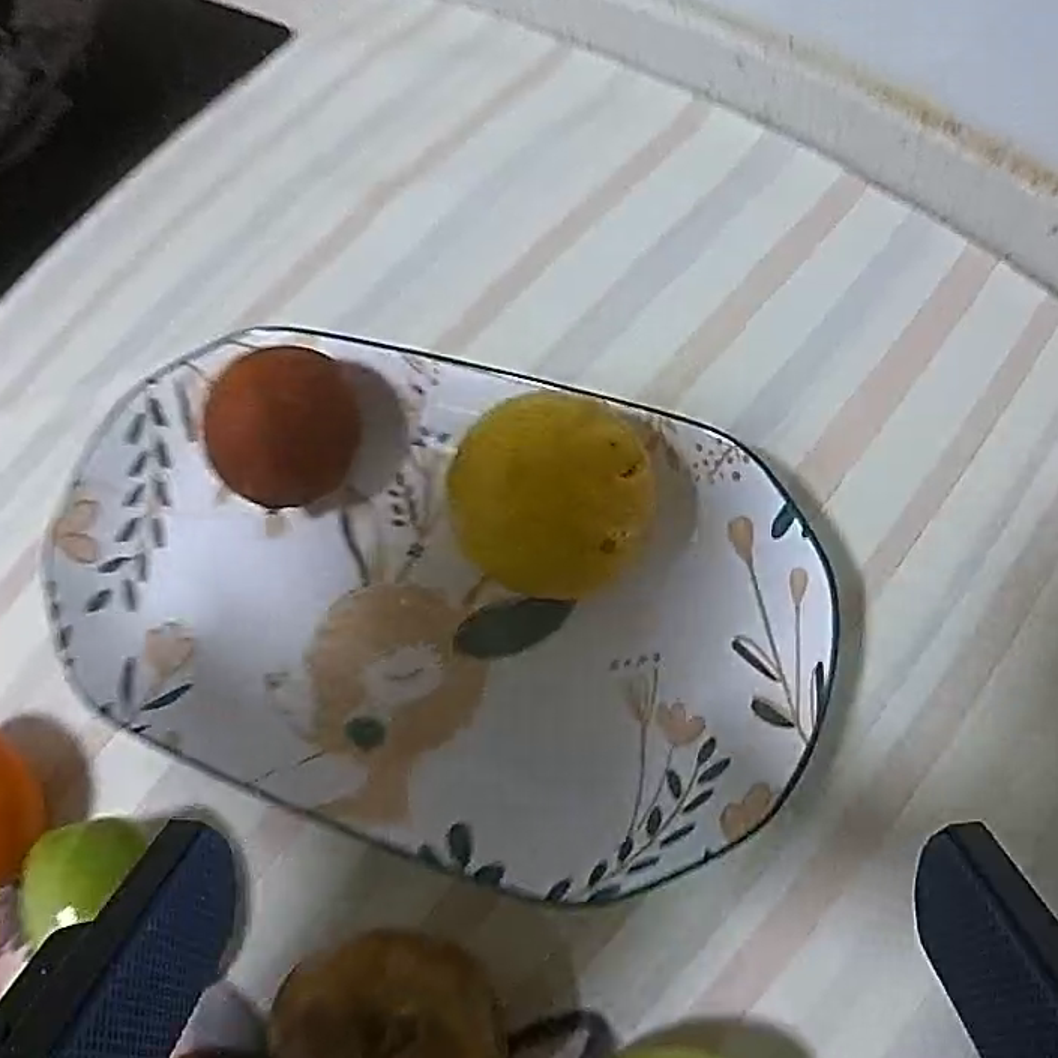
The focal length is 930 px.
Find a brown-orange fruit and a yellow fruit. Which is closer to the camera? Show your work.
Brown-orange fruit: at (284, 428), depth ≈ 27.9 cm
Yellow fruit: at (548, 497), depth ≈ 25.3 cm
Depths: 25.3 < 27.9
Closer to the camera: yellow fruit
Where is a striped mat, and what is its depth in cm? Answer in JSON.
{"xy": [1027, 456], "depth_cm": 31.1}
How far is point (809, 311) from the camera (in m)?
0.340
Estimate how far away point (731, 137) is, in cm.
37.6
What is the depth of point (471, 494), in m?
0.260
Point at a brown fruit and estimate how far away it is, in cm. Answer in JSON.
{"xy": [393, 1033], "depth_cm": 21.5}
